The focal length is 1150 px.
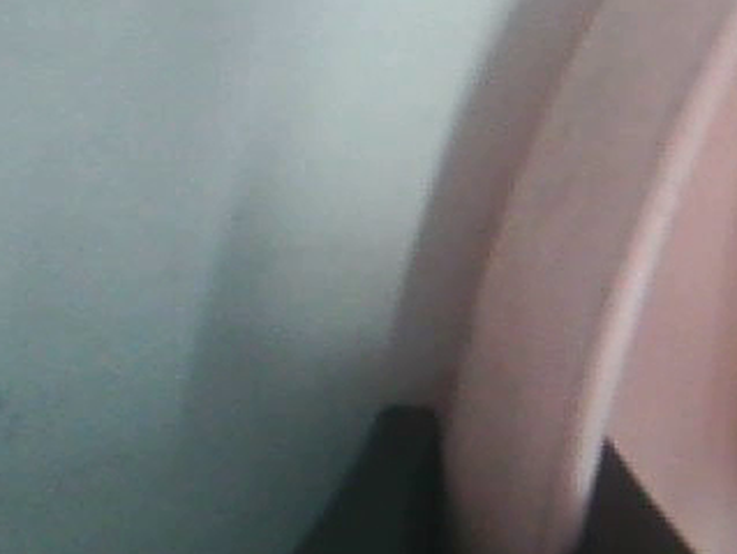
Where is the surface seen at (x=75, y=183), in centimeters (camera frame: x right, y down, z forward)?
(-2.4, -0.8, 9.8)

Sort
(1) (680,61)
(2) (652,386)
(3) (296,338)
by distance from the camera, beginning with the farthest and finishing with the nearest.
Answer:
(2) (652,386)
(3) (296,338)
(1) (680,61)

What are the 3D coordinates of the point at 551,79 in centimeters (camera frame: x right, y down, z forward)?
(2.0, -2.2, 12.5)

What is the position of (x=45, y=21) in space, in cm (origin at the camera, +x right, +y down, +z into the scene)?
(-2.6, -2.1, 9.4)

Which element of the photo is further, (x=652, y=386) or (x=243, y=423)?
(x=652, y=386)

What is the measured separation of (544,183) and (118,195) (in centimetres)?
3.6

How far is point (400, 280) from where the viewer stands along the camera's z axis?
11.9 centimetres

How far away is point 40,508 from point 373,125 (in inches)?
1.78

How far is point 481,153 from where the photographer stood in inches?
4.78

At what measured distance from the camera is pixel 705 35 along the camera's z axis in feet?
0.300

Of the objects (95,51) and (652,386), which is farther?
(652,386)

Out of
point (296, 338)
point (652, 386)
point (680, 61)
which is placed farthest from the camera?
point (652, 386)

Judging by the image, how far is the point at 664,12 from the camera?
0.096 meters

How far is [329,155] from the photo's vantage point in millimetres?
111

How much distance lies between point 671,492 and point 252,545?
0.053m

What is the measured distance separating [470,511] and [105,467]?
0.105 feet

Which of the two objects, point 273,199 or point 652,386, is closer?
point 273,199

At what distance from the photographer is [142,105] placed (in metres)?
0.100

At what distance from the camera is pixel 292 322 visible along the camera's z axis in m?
0.112

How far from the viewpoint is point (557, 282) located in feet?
0.311

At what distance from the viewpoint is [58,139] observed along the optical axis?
0.097 meters

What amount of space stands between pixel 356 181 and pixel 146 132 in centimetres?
2.2

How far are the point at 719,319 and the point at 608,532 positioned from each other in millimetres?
55
